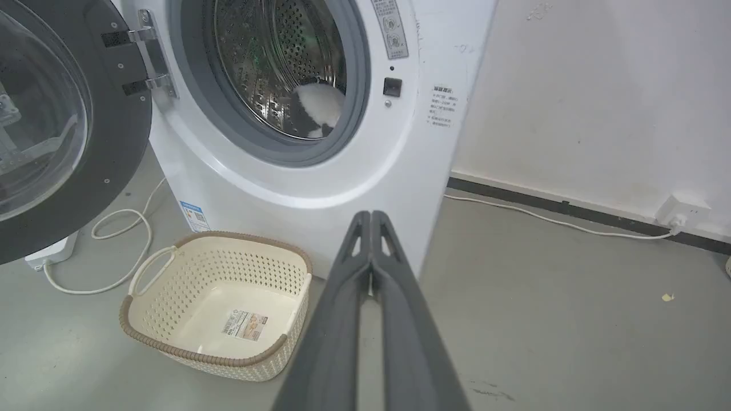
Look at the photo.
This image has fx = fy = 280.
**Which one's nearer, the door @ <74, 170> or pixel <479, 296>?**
the door @ <74, 170>

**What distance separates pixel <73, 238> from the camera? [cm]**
about 74.4 centimetres

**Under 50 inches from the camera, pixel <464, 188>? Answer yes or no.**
yes

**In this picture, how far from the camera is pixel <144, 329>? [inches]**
about 18.8 inches

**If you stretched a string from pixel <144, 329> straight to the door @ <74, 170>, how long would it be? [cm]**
about 28.7 centimetres

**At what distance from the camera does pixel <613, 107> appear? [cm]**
about 70.1 centimetres

